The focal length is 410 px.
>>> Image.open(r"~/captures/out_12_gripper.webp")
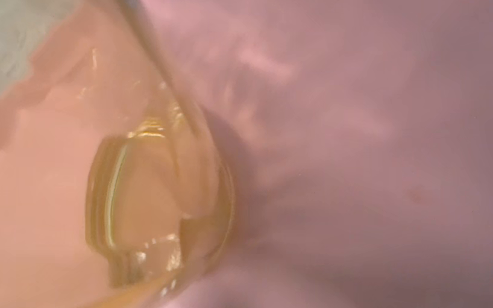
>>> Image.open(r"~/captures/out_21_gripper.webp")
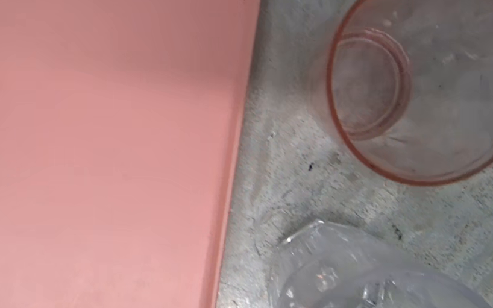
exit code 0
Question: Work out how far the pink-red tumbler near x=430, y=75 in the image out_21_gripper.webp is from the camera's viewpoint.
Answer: 24.4 centimeters

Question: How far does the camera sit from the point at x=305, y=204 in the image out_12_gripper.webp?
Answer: 14.2 centimeters

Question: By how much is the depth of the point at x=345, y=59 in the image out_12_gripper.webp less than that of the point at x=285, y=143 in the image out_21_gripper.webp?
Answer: 8.8 centimeters

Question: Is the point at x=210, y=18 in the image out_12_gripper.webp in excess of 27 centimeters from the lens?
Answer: no

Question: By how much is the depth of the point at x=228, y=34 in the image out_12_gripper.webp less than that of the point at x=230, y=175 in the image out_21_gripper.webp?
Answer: 6.9 centimeters

